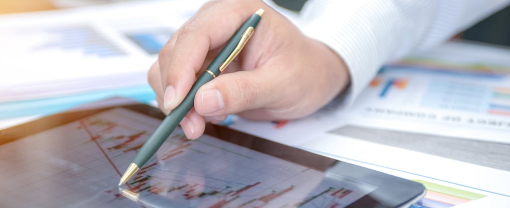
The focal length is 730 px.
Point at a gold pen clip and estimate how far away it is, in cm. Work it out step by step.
Position in the image: (238, 47)
Opposite edges: (220, 71), (252, 27)
Span in the image = sqrt((252 - 220)^2 + (71 - 27)^2) = 54 px
True span: about 3.4 cm
Distance from the camera = focal length * true span / span in the image = 730 * 3.4 / 54 = 46.0 cm
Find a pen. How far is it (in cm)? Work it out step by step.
Position in the image: (191, 96)
Opposite edges: (119, 184), (262, 10)
Span in the image = sqrt((262 - 119)^2 + (184 - 10)^2) = 225 px
True span: about 13.1 cm
Distance from the camera = focal length * true span / span in the image = 730 * 13.1 / 225 = 42.5 cm
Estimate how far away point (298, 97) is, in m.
0.48
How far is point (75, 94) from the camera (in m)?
0.56
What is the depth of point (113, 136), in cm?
45.5
